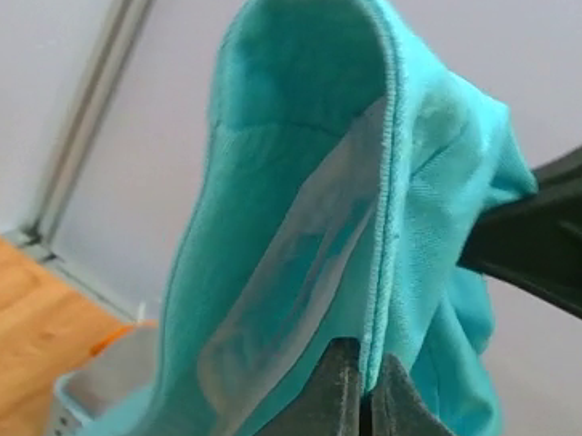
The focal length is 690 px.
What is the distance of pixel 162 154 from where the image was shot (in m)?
0.832

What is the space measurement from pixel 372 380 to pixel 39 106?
73.0 cm

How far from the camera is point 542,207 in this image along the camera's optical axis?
7.63 inches

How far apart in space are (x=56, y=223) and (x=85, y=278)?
0.080m

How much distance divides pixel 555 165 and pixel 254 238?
0.097 meters

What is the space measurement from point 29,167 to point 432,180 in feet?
2.446

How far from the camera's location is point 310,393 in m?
0.109

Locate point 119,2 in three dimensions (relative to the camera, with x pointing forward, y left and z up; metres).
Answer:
(0.777, 0.179, 0.227)

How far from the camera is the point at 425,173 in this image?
0.509 feet

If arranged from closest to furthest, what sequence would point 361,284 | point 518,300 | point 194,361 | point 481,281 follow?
point 361,284, point 194,361, point 481,281, point 518,300

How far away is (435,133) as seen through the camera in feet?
0.497

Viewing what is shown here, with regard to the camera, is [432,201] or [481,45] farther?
[481,45]

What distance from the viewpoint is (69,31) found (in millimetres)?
743

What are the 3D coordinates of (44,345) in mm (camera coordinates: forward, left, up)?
(714, 245, -129)

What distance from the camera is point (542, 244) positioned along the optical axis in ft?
0.656

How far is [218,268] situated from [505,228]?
0.276ft

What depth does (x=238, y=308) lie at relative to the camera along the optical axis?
0.175m

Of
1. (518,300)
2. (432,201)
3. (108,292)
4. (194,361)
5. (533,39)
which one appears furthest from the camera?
(108,292)

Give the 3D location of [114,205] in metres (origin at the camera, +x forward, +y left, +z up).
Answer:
(0.871, 0.211, 0.013)

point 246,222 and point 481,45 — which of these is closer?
point 246,222

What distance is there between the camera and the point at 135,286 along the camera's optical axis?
2.924ft

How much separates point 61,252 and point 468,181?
81.5 cm

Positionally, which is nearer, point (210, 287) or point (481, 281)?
point (210, 287)
